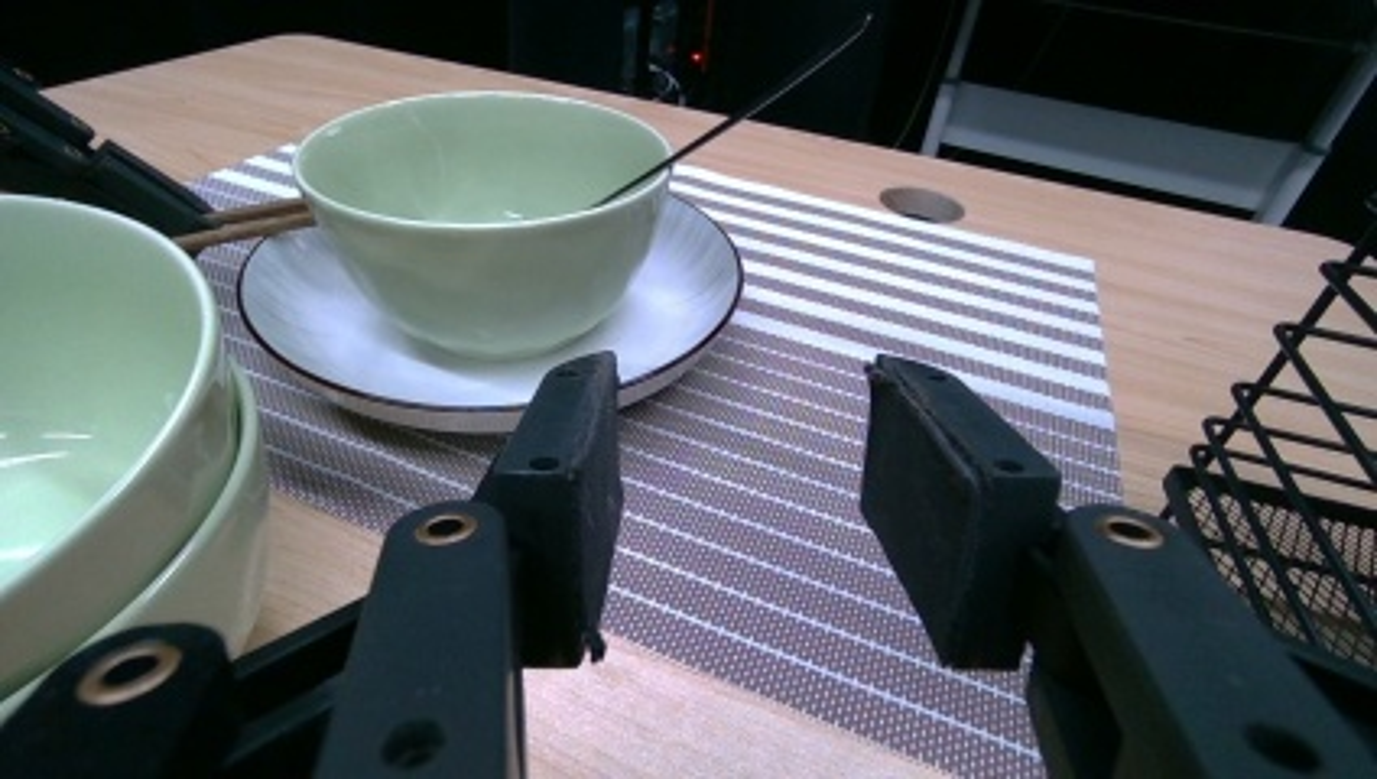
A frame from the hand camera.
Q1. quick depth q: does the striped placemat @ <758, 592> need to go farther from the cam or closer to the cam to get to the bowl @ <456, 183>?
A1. farther

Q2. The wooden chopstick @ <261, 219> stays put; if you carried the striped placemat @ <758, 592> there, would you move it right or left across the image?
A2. left

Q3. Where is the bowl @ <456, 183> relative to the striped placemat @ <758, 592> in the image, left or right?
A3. left

